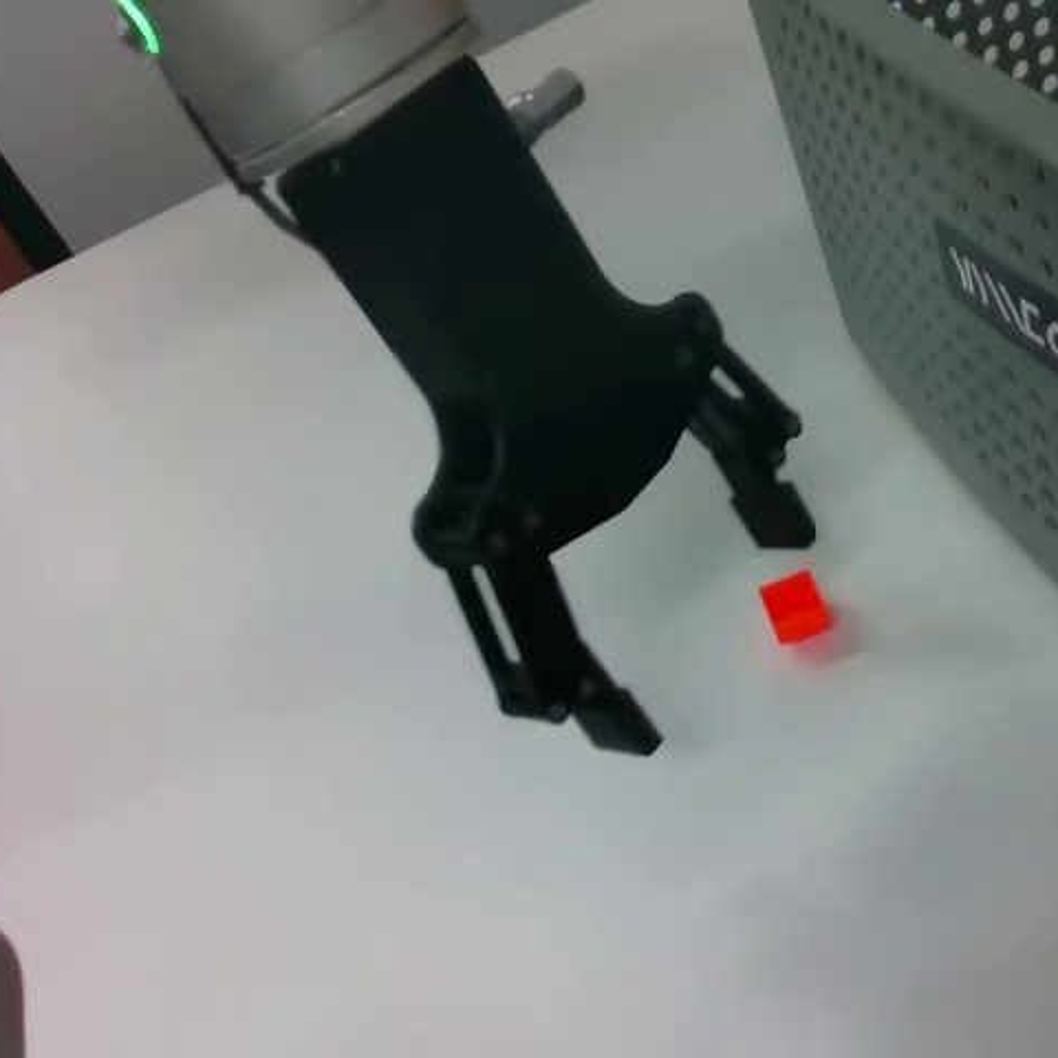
How far does the camera sit from the small red block?
=> ~14.5 inches
Any idea how wide the small red block is?
=> ~0.6 inches
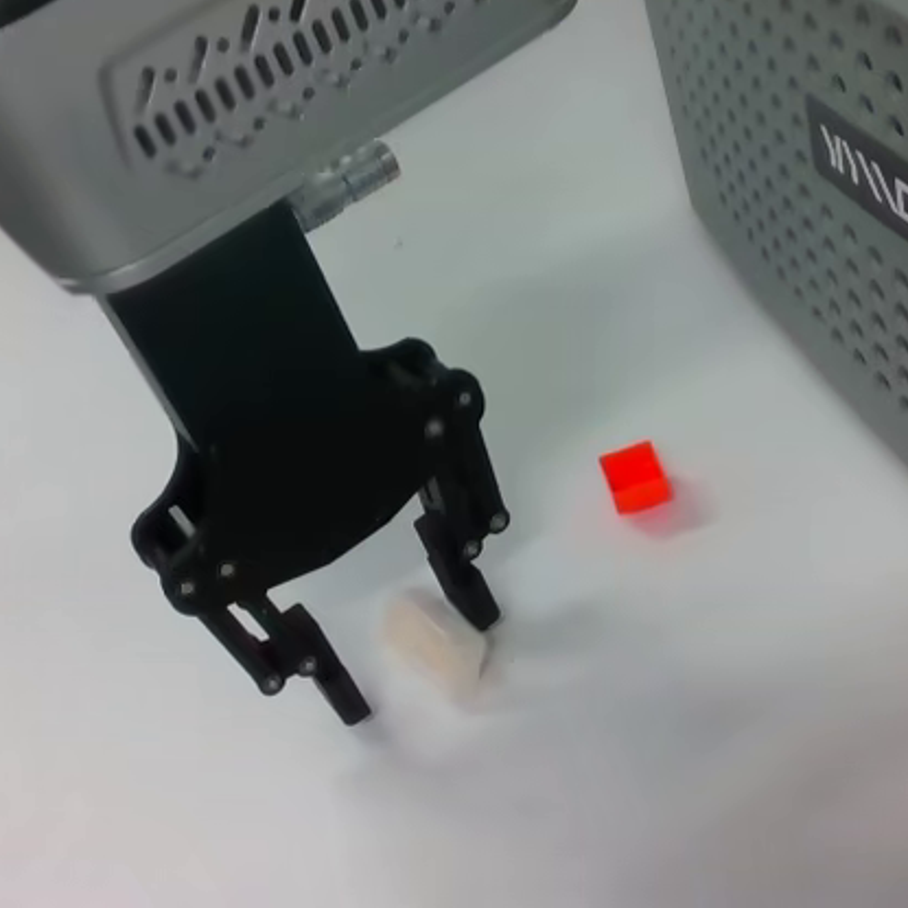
How far does the camera sit from the small red cube?
=> ~14.6 inches
Any idea how wide the small red cube is?
=> ~0.6 inches
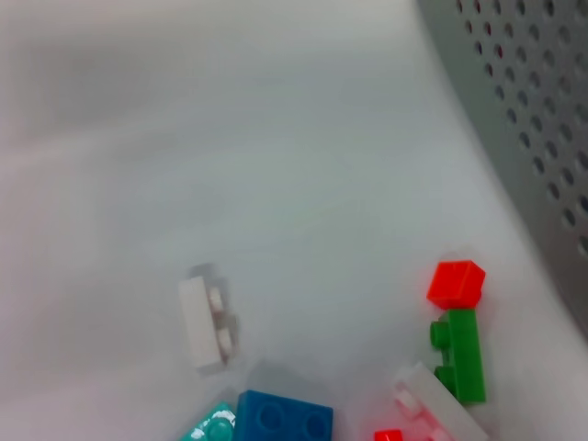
How far does the camera sit from the red cube?
=> ~7.9 inches
Any idea how wide the red cube is?
=> ~0.7 inches
